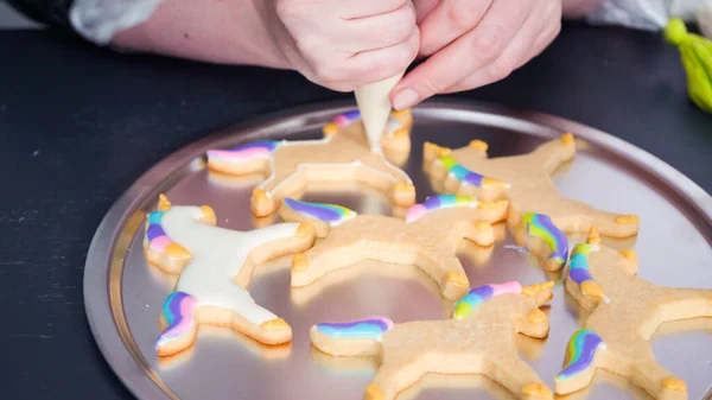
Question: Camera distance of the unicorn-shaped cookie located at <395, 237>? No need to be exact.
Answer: 615mm

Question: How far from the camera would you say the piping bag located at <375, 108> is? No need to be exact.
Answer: 667mm

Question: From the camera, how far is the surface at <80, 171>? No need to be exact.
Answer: 682mm

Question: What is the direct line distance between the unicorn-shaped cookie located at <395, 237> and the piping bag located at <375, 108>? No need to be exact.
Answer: 82mm

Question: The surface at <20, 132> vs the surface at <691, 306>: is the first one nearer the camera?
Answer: no

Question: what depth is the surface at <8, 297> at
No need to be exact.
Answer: 597mm

